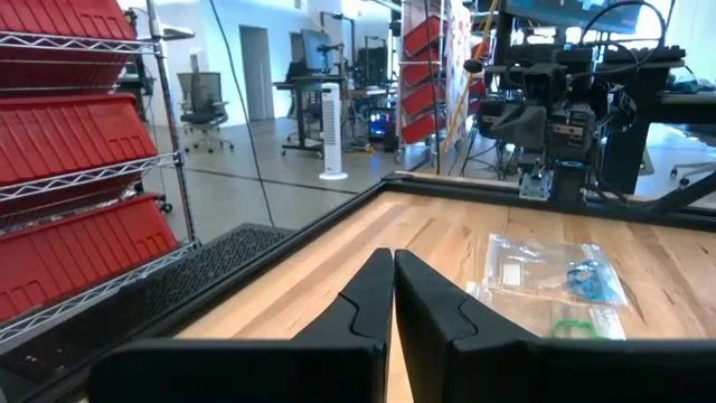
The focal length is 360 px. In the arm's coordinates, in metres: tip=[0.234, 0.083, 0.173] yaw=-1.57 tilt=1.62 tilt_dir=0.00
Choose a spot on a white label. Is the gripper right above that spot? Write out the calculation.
White label: at (510, 269)
Where the gripper would land: below the image
Gap right in the image: about 0.185 m
Gap up in the image: about 0.339 m
Image right, in the arm's axes = (cos(yaw), sin(yaw)) = (cos(-1.57), sin(-1.57)) = (0.001, -1.000)
Image up, in the arm's axes = (-sin(yaw), cos(yaw)) = (1.000, 0.001)
Move = gap right * image right + gap up * image up = 0.185 * (0.001, -1.000) + 0.339 * (1.000, 0.001) = (0.339, -0.185) m
Target = tip + move = (0.234, 0.083) + (0.339, -0.185) = (0.573, -0.102) m
Distance to move = sqrt(0.339^2 + (-0.185)^2) = 0.386 m
Lined up (within 0.02 m)? 0.386 >= 0.02, so no
